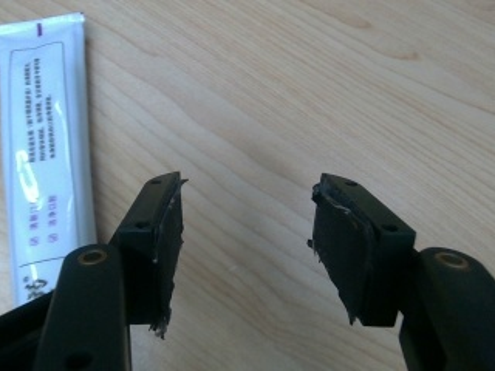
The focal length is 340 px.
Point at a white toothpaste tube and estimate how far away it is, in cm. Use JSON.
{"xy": [37, 45], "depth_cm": 16.0}
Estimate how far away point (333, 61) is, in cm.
18.9
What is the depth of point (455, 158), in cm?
18.0
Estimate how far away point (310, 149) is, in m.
0.173
